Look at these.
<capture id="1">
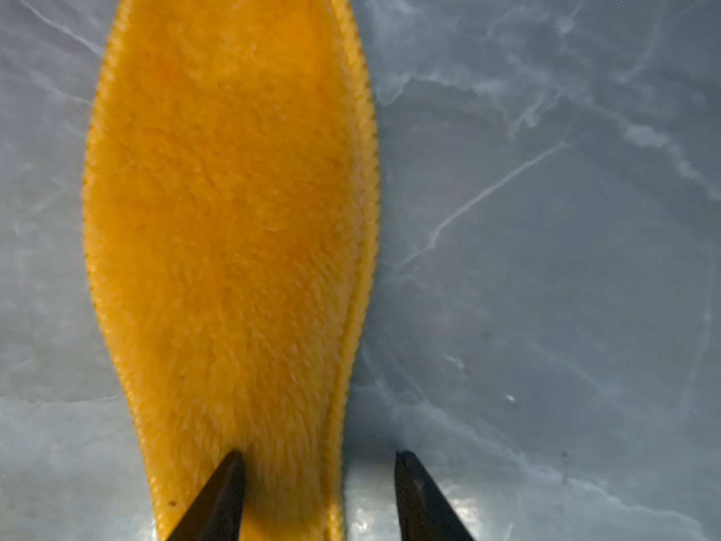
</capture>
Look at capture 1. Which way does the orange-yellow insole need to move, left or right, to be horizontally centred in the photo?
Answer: Right.
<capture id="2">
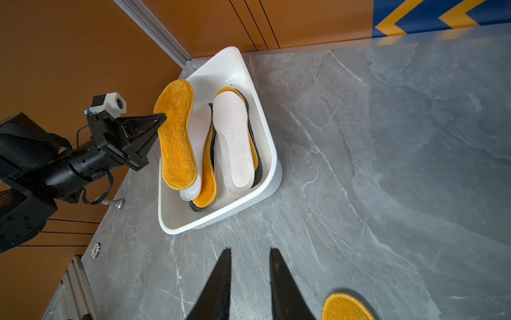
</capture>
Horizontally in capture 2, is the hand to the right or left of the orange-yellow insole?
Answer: Right.
